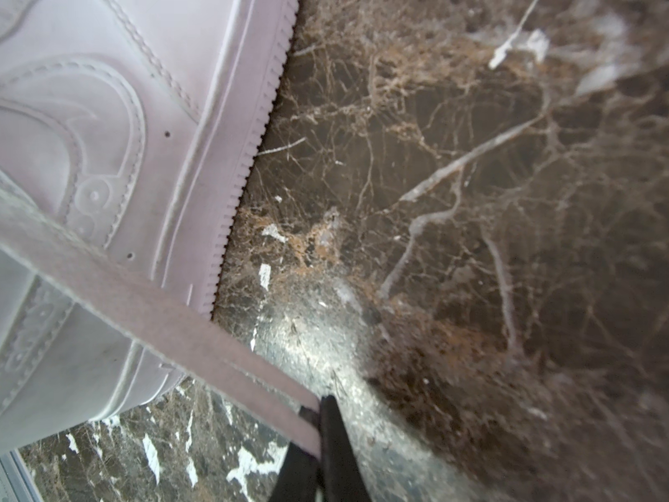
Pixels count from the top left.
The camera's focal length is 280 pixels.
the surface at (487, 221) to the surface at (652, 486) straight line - 7.9 centimetres
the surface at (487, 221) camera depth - 9.4 centimetres
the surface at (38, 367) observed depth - 8.2 centimetres
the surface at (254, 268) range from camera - 13.4 centimetres
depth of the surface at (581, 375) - 8.6 centimetres
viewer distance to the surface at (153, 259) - 10.3 centimetres
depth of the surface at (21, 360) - 7.7 centimetres
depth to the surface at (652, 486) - 8.0 centimetres
